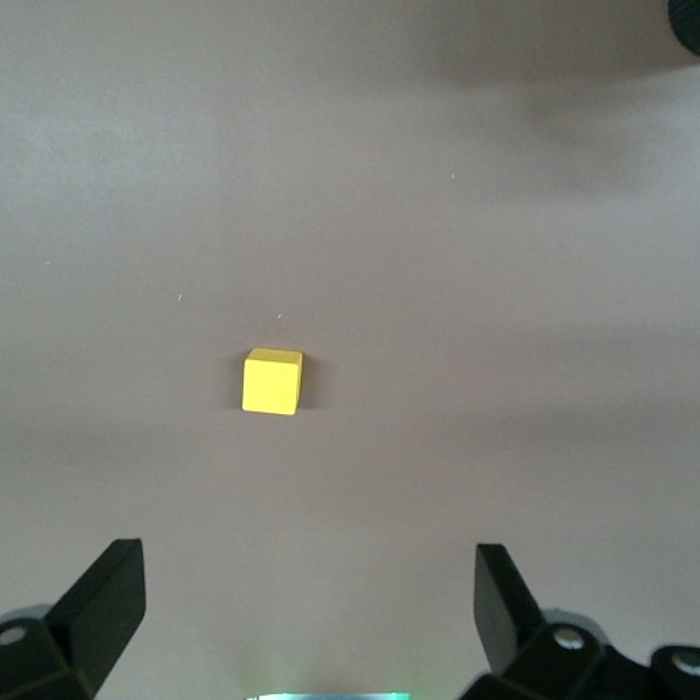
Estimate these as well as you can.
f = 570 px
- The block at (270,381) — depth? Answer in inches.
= 21
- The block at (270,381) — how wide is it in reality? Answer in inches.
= 2
